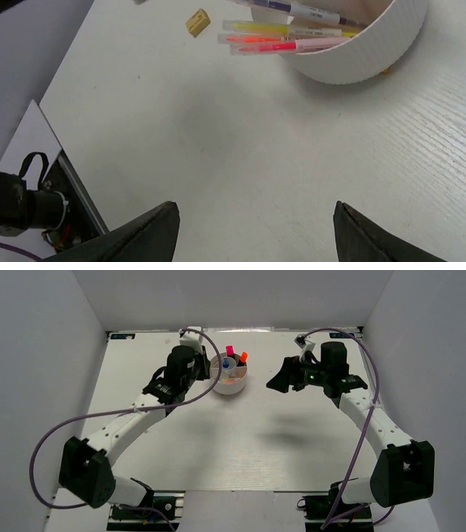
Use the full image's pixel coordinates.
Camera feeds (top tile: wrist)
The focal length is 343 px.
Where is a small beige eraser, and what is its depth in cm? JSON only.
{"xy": [198, 22], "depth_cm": 47.7}
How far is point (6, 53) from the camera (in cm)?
65.8
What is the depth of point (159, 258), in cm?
12.4
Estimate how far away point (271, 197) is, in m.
0.383
